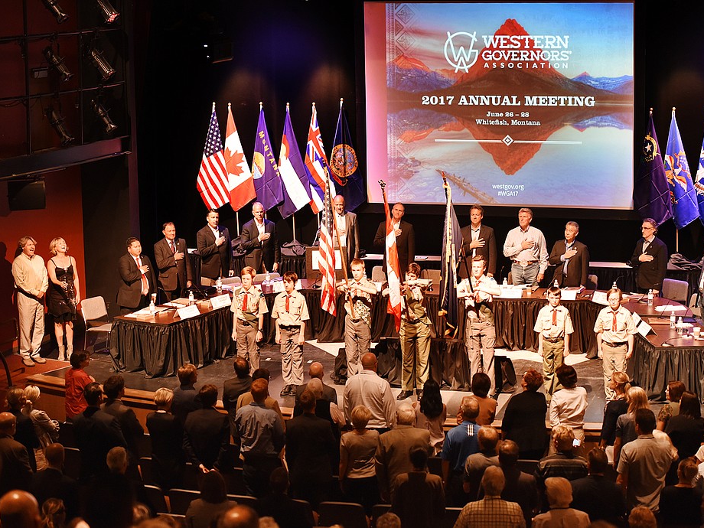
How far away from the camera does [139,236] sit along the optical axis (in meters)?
16.1

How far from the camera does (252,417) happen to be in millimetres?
8081

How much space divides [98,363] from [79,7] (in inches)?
212

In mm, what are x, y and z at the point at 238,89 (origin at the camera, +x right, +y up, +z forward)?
(-1995, 3059, 16782)

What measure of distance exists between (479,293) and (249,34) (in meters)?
7.64

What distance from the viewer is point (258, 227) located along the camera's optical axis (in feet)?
48.0

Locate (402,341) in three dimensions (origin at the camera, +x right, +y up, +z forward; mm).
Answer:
(603, -934, 11416)

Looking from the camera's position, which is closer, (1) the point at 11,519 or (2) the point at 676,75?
(1) the point at 11,519

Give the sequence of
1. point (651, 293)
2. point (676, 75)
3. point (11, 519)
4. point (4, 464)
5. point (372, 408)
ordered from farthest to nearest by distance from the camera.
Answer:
point (676, 75) → point (651, 293) → point (372, 408) → point (4, 464) → point (11, 519)

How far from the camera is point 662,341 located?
11.0m

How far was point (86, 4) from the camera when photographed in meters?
14.3

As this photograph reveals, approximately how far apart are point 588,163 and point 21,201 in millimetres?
8818

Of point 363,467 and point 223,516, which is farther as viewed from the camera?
point 363,467

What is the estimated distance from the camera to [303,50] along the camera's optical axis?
55.2 feet

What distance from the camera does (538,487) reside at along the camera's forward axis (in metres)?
7.10

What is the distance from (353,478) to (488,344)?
13.5 feet

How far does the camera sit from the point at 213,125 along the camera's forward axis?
16004 millimetres

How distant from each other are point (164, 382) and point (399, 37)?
7.23m

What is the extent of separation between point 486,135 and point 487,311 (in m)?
5.44

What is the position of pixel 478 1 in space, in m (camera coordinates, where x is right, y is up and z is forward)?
(2.09, 4.32, 15.59)

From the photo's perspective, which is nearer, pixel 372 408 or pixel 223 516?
pixel 223 516

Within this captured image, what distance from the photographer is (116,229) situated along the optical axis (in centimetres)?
1556

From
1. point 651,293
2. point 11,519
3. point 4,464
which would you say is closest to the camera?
point 11,519
